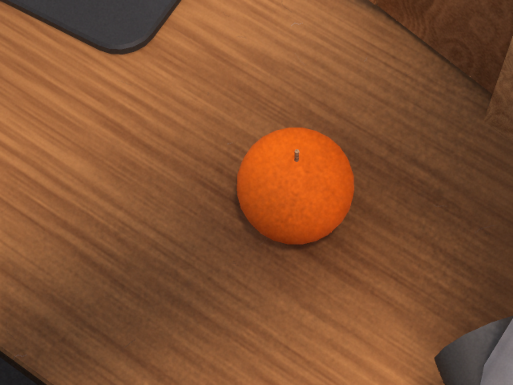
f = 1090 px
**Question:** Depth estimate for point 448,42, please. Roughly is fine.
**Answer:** approx. 0.69 meters

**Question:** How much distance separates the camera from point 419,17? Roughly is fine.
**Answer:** approx. 0.69 meters

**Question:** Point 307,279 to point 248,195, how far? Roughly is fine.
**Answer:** approx. 0.07 meters

